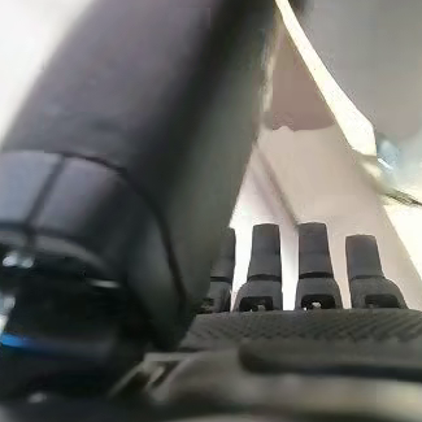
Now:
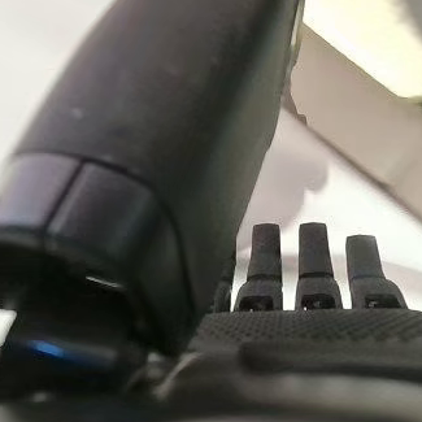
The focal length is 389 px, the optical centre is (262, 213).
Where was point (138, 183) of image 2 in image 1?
on the gripper
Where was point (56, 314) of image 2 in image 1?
on the gripper
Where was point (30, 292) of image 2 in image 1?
on the gripper
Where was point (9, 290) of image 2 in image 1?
on the gripper
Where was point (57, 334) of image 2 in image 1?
on the gripper
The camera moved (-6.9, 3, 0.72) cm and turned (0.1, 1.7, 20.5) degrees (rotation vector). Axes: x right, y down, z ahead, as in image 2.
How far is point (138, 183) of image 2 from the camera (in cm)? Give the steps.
Match in image 1: it moves with the camera, so can't triangulate
Estimated depth ≈ 5.2 cm
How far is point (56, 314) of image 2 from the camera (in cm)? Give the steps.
Match in image 1: it moves with the camera, so can't triangulate
Estimated depth ≈ 5.3 cm
